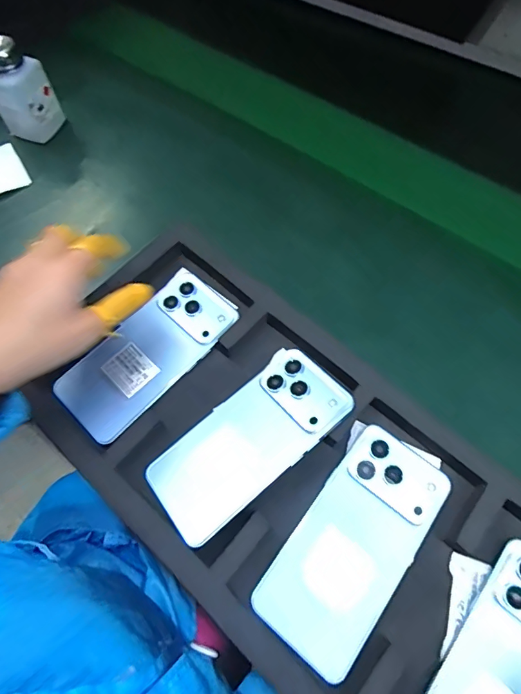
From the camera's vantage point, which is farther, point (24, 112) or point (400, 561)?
point (24, 112)

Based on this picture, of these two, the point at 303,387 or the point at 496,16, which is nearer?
the point at 303,387

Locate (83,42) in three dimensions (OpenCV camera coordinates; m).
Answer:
(-0.254, -0.437, 0.587)

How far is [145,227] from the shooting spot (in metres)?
0.483

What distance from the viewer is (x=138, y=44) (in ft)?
2.158

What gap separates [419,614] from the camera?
0.316 meters

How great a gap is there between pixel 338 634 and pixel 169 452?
0.172 m

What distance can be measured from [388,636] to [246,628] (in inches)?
3.70

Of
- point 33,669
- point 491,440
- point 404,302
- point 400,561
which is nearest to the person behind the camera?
point 33,669

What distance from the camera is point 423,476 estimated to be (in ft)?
1.146

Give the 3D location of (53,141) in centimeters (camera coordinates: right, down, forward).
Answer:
(-25.2, -25.0, 50.3)

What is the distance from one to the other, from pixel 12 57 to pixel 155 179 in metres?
0.186

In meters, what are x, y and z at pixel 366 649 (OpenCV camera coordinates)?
(0.069, 0.199, 0.306)

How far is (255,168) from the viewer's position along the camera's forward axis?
0.483 m

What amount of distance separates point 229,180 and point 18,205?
9.55 inches

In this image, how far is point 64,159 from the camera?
49.6 cm

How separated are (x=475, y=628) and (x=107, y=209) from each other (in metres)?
0.507

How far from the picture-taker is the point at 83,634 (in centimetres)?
23.1

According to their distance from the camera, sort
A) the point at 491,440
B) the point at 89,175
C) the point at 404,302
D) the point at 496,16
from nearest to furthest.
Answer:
the point at 491,440
the point at 404,302
the point at 89,175
the point at 496,16

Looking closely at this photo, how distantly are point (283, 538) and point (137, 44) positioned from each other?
0.736 metres

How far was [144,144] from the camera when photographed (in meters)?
0.490

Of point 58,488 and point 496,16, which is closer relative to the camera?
point 58,488

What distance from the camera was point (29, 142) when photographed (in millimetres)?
501
